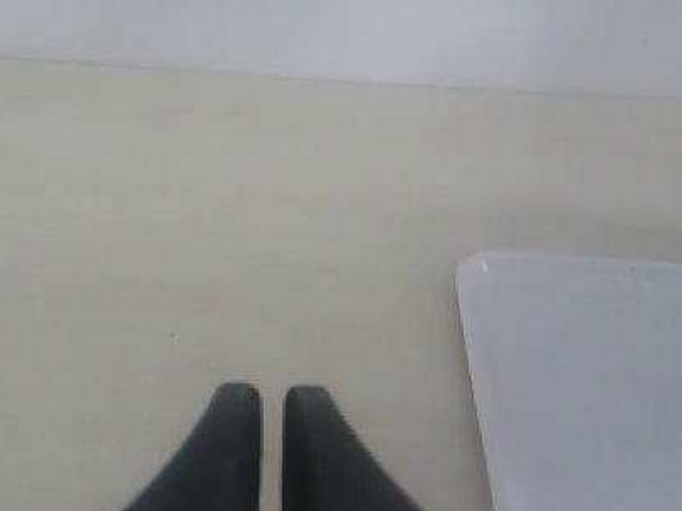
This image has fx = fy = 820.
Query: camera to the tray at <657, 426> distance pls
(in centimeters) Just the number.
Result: 37.8
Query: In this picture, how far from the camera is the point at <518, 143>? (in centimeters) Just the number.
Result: 61.5
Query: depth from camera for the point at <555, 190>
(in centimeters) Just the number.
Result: 55.7
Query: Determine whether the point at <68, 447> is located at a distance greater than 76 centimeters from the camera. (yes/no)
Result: No
